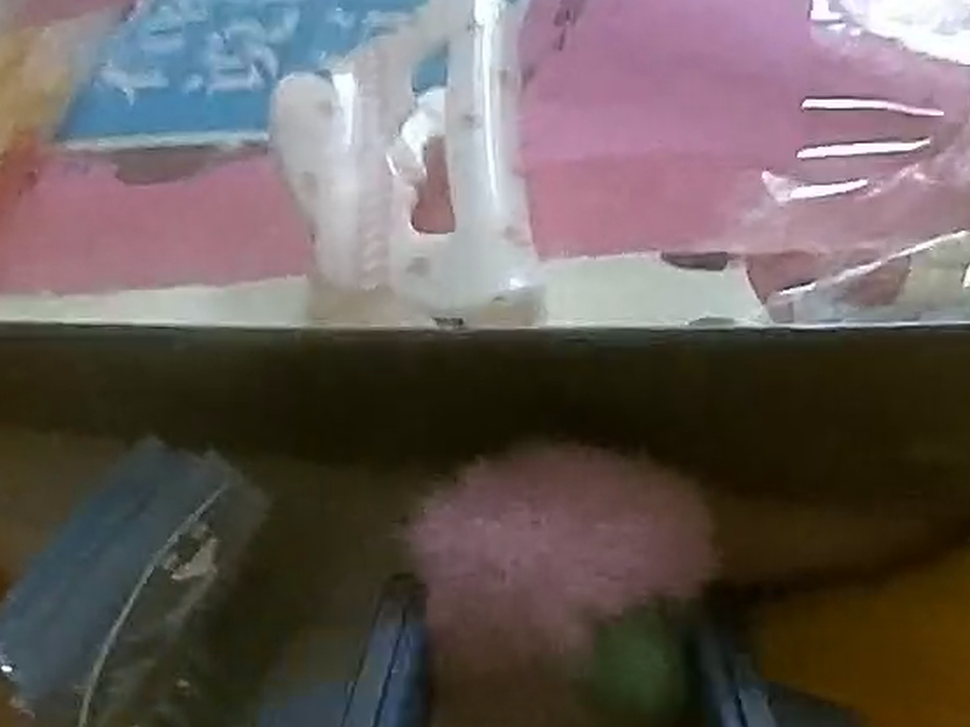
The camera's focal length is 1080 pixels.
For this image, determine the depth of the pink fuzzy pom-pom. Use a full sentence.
Along the camera's viewing axis, the pink fuzzy pom-pom is 119 mm out.
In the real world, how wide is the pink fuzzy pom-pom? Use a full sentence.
The physical width of the pink fuzzy pom-pom comes out to 34 mm.
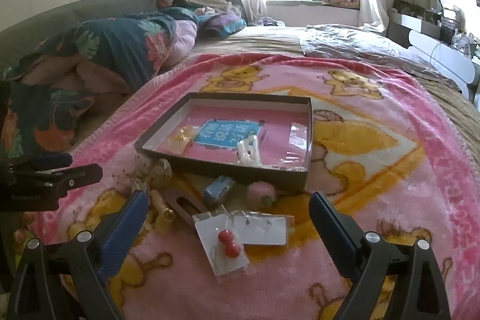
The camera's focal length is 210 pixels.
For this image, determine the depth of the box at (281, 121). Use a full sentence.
Along the camera's viewing axis, the box at (281, 121) is 426 mm out.
